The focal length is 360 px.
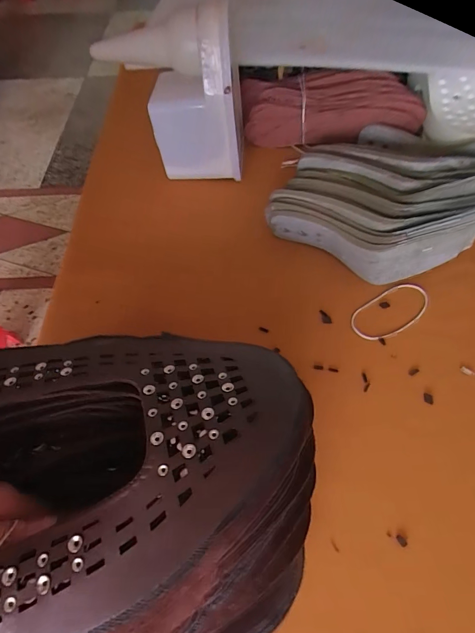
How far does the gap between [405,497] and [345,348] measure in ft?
0.474

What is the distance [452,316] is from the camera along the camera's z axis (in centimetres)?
40.4

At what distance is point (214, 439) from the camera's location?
0.217 m

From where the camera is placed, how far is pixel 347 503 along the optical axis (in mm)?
308

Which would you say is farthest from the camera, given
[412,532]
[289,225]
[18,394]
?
[289,225]

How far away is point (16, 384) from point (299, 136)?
511 millimetres

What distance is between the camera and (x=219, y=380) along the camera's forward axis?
0.826ft

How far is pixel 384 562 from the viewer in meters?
0.283

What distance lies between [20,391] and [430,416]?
35.5cm

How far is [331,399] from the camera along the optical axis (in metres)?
0.356

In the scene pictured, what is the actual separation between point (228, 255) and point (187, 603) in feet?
1.289

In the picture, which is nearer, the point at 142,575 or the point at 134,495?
the point at 142,575

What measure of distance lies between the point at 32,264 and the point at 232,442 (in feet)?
4.605

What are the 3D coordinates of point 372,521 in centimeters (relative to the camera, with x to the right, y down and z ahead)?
(11.3, 17.1, 30.0)

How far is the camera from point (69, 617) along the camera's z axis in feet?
0.599

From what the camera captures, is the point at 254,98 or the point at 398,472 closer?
the point at 398,472

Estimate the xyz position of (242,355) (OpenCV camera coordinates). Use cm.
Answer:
(0.4, 3.0, 27.2)

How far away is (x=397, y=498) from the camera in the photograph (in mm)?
309

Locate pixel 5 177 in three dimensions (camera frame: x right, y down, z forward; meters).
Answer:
(-1.012, -0.608, 1.564)

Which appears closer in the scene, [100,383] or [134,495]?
[134,495]

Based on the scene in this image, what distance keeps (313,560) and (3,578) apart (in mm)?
214

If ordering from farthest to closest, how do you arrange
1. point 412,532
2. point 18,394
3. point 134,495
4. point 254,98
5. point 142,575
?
1. point 254,98
2. point 412,532
3. point 18,394
4. point 134,495
5. point 142,575

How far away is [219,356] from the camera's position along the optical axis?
274mm
